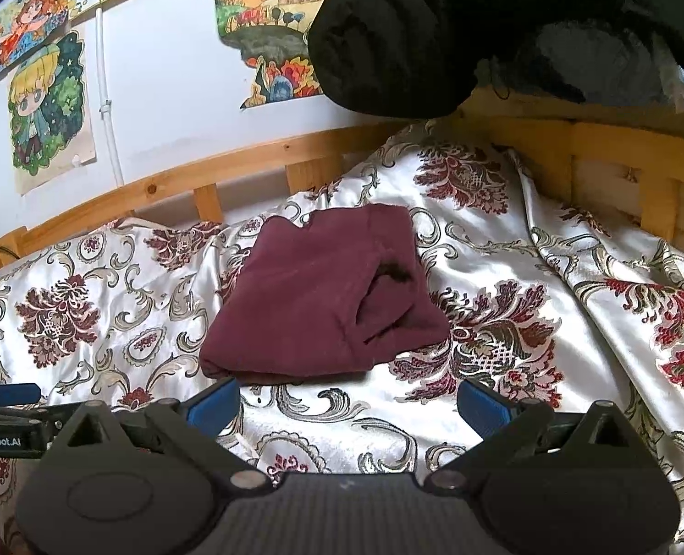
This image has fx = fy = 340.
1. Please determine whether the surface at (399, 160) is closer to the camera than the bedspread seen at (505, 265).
no
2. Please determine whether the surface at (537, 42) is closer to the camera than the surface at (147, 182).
yes
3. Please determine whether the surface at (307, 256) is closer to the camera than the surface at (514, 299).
no
